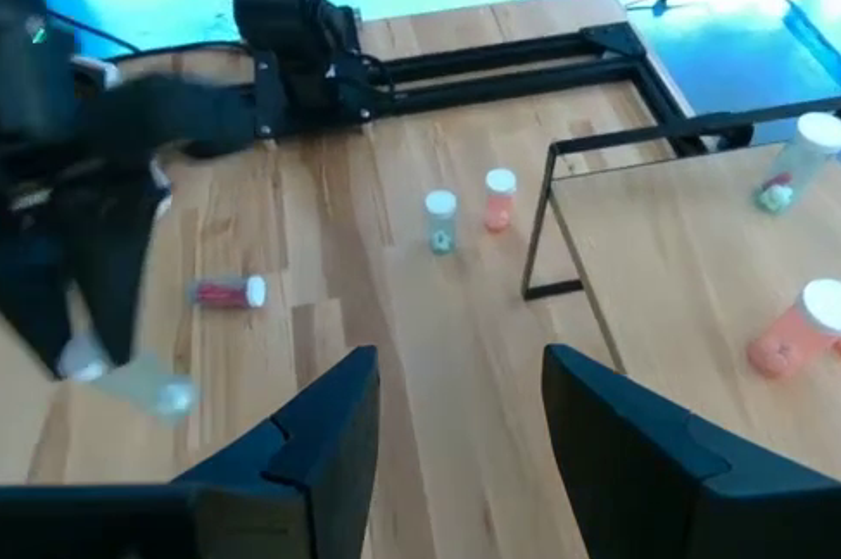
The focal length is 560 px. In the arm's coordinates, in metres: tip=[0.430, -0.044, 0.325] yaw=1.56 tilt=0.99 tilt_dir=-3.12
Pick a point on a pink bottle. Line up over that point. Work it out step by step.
Pink bottle: pixel (822, 320)
Where the gripper would land: below the image
Gap right in the image ~ 0.163 m
Gap up in the image ~ 0.078 m
Image right, in the arm's axes = (cos(yaw), sin(yaw)) = (cos(1.56), sin(1.56)) = (0.011, 1.000)
Image up, in the arm's axes = (-sin(yaw), cos(yaw)) = (-1.000, 0.011)
Move = gap right * image right + gap up * image up = 0.163 * (0.011, 1.000) + 0.078 * (-1.000, 0.011) = (-0.076, 0.164) m
Goal = tip + move = (0.430, -0.044) + (-0.076, 0.164) = (0.354, 0.120) m
Distance to move = sqrt((-0.076)**2 + 0.164**2) = 0.181 m
Already lined up (within 0.02 m)? 0.181 >= 0.02, so no
